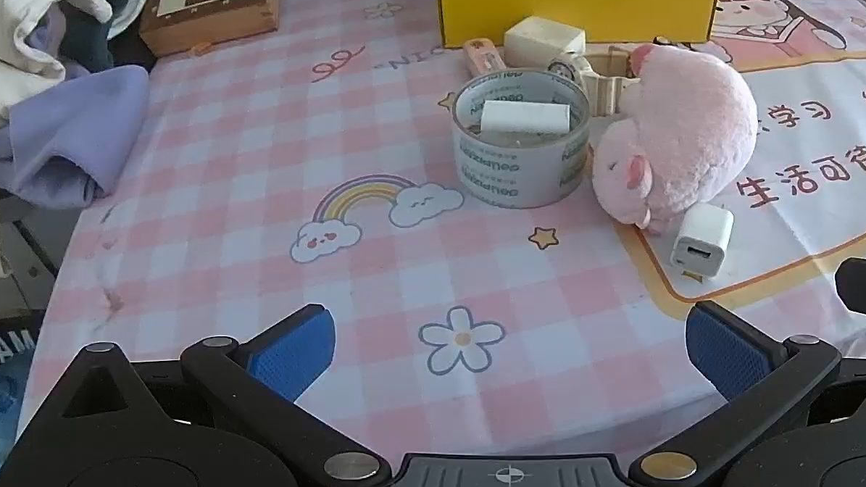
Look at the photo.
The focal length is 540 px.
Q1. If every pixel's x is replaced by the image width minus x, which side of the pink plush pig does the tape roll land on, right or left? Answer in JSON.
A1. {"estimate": "right"}

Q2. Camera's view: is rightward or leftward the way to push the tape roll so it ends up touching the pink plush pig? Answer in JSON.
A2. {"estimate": "rightward"}

